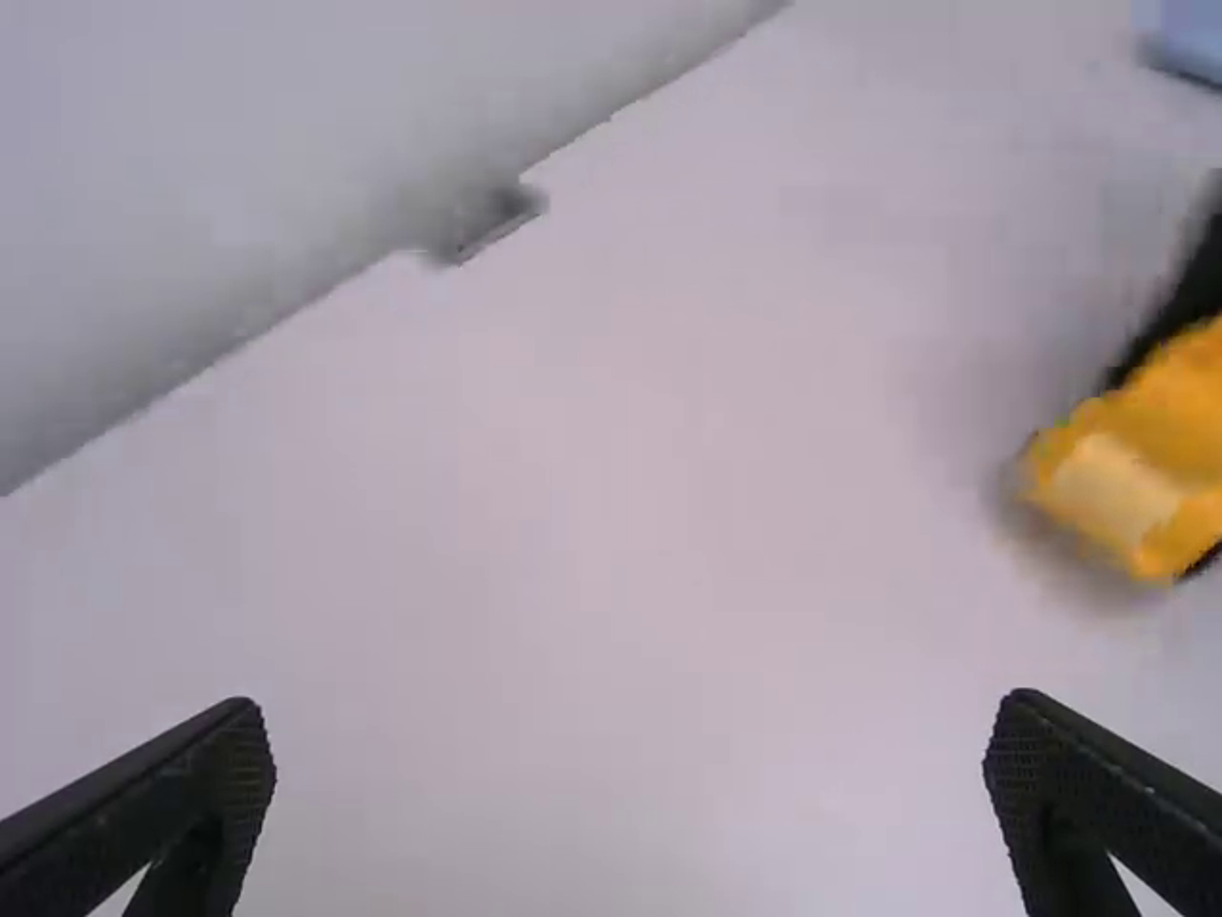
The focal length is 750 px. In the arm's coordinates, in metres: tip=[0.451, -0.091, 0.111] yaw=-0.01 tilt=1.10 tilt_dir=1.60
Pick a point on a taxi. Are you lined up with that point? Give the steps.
Taxi: pixel (1129, 469)
Where the gripper would land if lowered vertically: (666, 888)
Gap right in the image ≈ 0.144 m
Gap up in the image ≈ 0.101 m
Image right, in the arm's axes = (cos(yaw), sin(yaw)) = (cos(-0.01), sin(-0.01)) = (1.000, -0.010)
Image up, in the arm's axes = (-sin(yaw), cos(yaw)) = (0.010, 1.000)
Move = gap right × image right + gap up × image up = 0.144 × (1.000, -0.010) + 0.101 × (0.010, 1.000) = (0.145, 0.100) m
Goal = tip + move = (0.451, -0.091) + (0.145, 0.100) = (0.596, 0.009) m
Length of the move = √(0.145² + 0.100²) = 0.176 m
Lined up (within 0.02 m)? 0.176 ≥ 0.02, so no
